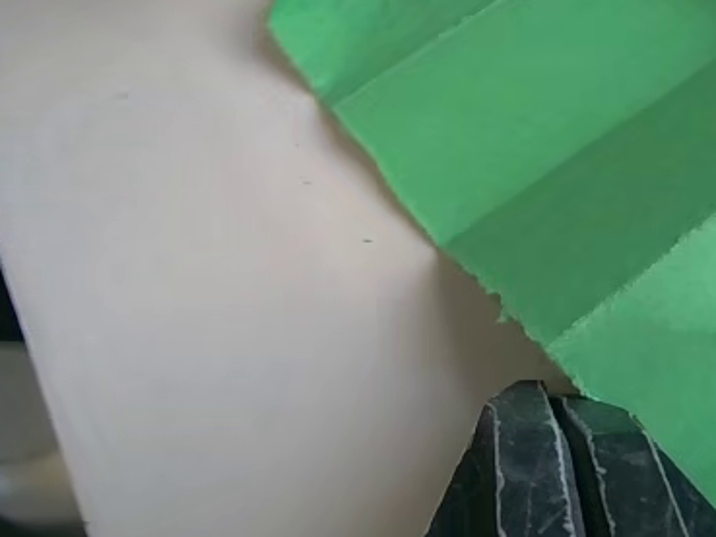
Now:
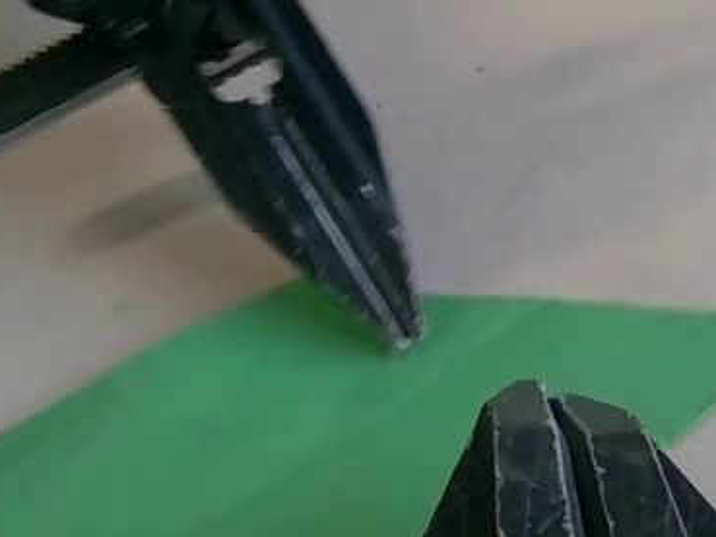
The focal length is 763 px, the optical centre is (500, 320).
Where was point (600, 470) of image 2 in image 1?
on the gripper
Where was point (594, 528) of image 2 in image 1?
on the gripper
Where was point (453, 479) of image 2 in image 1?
on the gripper
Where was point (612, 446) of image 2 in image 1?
on the gripper
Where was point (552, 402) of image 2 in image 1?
on the gripper
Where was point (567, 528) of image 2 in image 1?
on the gripper
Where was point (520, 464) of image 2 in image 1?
on the gripper
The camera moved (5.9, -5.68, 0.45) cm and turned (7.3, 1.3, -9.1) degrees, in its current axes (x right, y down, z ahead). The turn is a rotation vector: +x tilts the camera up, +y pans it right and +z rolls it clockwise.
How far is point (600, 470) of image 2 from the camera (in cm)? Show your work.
In image 1: it moves with the camera, so can't triangulate
Depth by eye ≈ 7.2 cm
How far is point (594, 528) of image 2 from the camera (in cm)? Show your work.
In image 1: it moves with the camera, so can't triangulate
Depth by eye ≈ 6.7 cm
